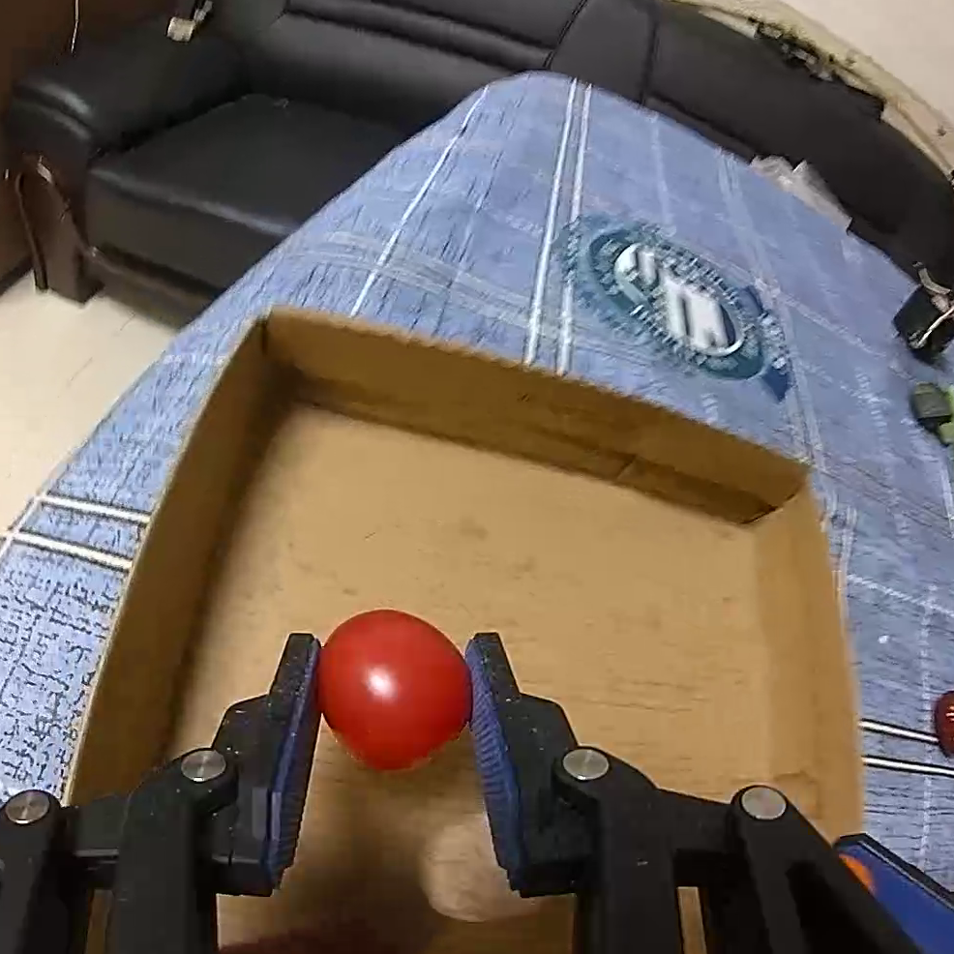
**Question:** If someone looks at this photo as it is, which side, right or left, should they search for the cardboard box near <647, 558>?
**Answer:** right

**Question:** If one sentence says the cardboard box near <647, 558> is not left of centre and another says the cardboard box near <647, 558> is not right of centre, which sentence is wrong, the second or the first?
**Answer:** the second

